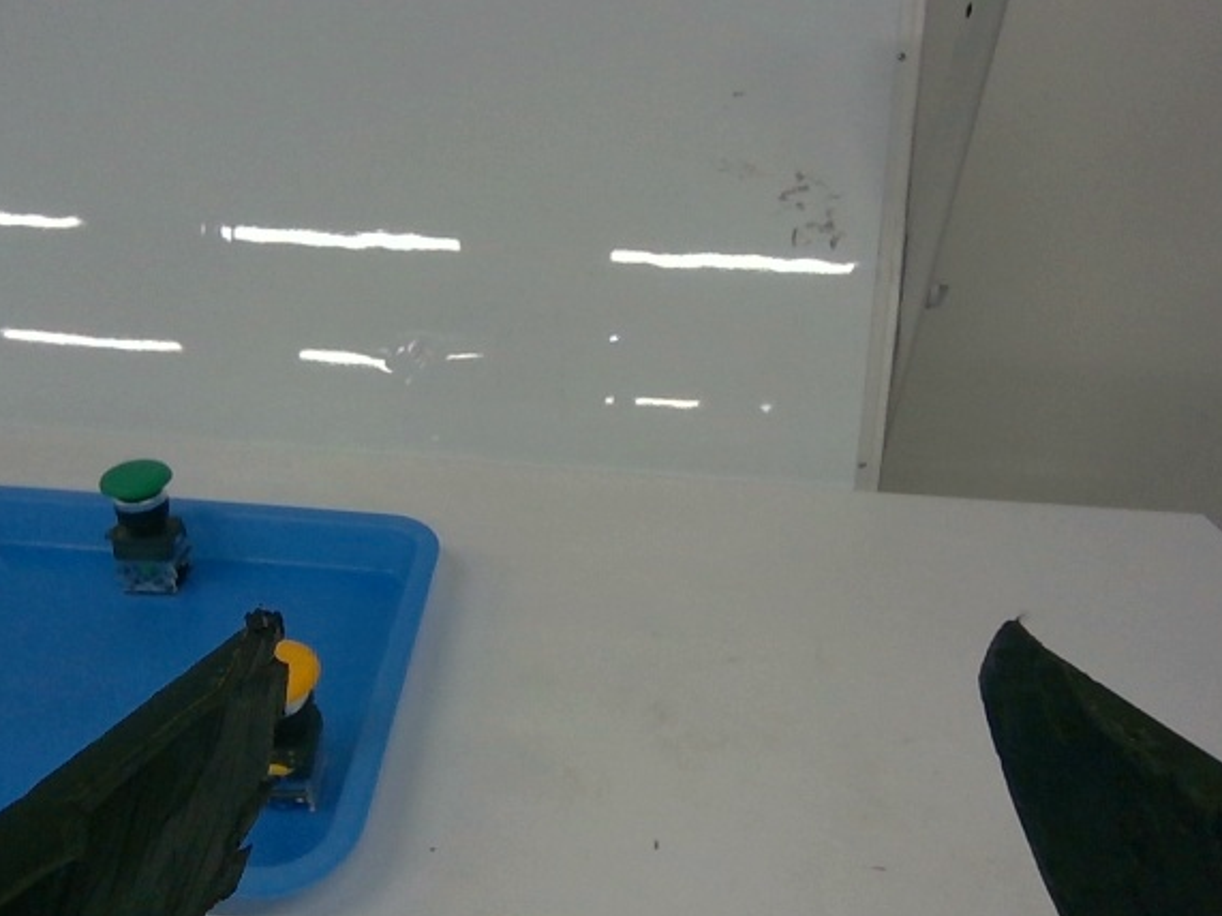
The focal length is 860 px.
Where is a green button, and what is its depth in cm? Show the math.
Position in the image: (135, 480)
Endpoints: (101, 480), (167, 480)
Span in the image = 167 - 101 = 66 px
Physical span: about 3.7 cm
Distance from the camera = focal length * physical span / span in the image = 860 * 3.7 / 66 = 48.2 cm
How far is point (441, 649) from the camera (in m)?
0.489
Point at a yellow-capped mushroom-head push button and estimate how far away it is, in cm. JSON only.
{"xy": [307, 668], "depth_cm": 36.5}
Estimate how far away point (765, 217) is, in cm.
66.9
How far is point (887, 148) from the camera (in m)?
0.661
